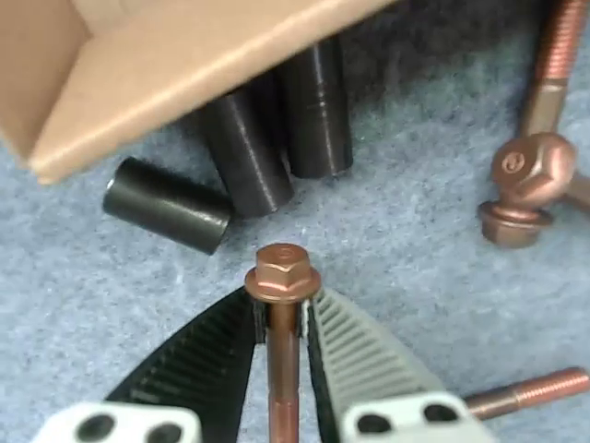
distance camera to pixel (x=572, y=103) - 117 millimeters.
farther from lens, the brown cardboard box located at (x=183, y=73) or the copper-coloured hex-head bolt located at (x=281, y=269) - The copper-coloured hex-head bolt.
sensor-to-pixel (x=289, y=144) distance - 111 millimeters.
estimated 3D distance, the copper-coloured hex-head bolt located at (x=281, y=269) to the brown cardboard box located at (x=183, y=73) - 56 millimeters.
